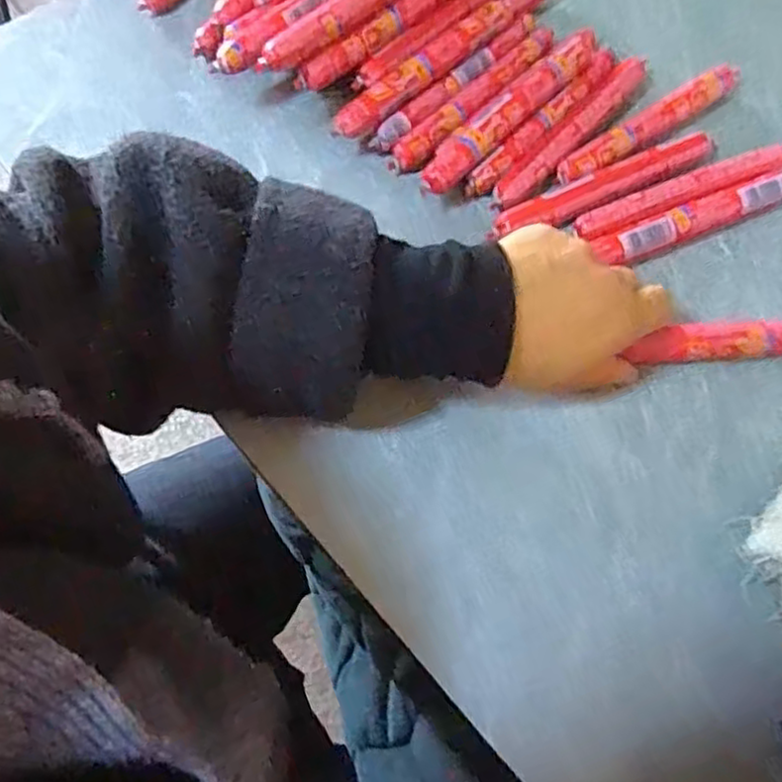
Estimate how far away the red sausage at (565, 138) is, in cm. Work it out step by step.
Endpoints: (644, 60), (498, 208)
Actual size ~ 13.4 cm
Apparent size = sqrt((644 - 498)**2 + (208 - 60)**2) = 208 px
Focal length ~ 690 px
Distance = focal length * actual size / apparent size = 690 * 13.4 / 208 = 44.5 cm
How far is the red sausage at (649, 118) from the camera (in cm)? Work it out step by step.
Endpoints: (559, 181), (738, 71)
Actual size ~ 13.5 cm
Apparent size = sqrt((738 - 559)**2 + (181 - 71)**2) = 210 px
Distance = focal length * actual size / apparent size = 690 * 13.5 / 210 = 44.4 cm
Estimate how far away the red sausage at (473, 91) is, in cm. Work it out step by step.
Endpoints: (394, 169), (546, 28)
Actual size ~ 13.8 cm
Apparent size = sqrt((546 - 394)**2 + (169 - 28)**2) = 207 px
Distance = focal length * actual size / apparent size = 690 * 13.8 / 207 = 46.0 cm
